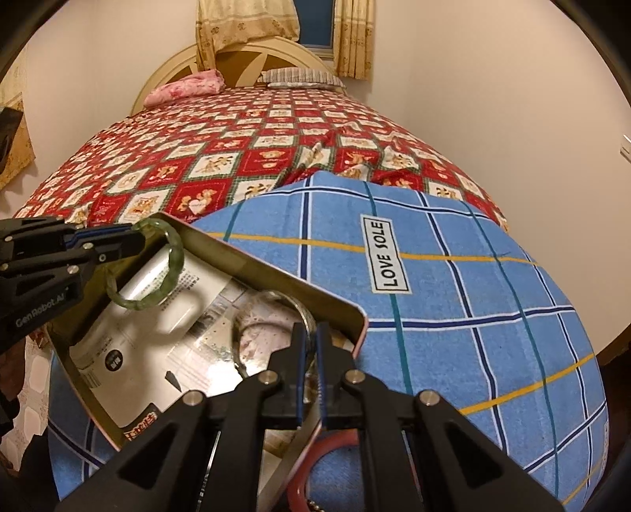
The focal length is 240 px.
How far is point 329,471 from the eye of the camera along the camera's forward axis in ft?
0.36

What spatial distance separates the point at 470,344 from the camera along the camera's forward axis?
0.541ft

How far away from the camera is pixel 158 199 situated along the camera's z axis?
0.31 meters

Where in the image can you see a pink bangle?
[316,465]

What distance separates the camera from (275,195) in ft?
0.90

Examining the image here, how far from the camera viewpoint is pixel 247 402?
61mm

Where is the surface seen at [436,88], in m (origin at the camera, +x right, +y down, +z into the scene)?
(1.009, -1.410, 1.283)

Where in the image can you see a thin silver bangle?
(276, 295)

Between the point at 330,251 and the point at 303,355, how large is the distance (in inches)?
5.75

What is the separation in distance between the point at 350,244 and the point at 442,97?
190.2 cm

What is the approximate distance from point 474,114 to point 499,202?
0.61m

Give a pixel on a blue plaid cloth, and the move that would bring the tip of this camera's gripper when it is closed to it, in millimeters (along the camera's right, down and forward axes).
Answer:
(473, 315), offset (154, 7, 54)

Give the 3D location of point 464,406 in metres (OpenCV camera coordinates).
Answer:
(0.117, 0.103, 0.130)

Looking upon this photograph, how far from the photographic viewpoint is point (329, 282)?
20.4 cm

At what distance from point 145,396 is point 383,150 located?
1.544 feet

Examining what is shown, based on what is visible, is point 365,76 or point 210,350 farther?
point 365,76

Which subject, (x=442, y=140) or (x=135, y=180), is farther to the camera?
(x=442, y=140)

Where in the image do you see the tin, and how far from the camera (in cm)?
[276,276], 15.9 cm

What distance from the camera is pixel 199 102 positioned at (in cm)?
106.7

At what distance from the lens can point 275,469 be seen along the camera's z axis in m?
0.11

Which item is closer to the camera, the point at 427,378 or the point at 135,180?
the point at 427,378
